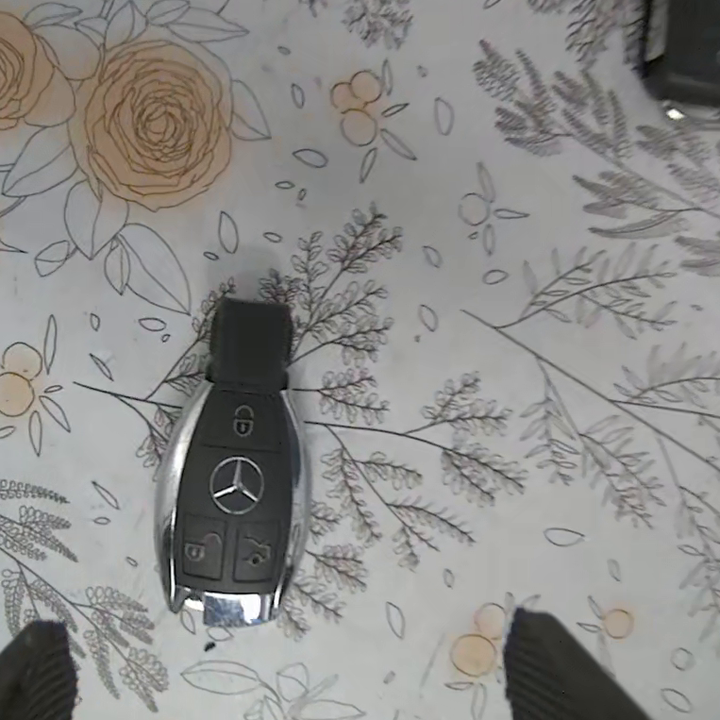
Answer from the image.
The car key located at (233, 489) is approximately 0.034 m in width.
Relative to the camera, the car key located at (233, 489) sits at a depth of 0.151 m.
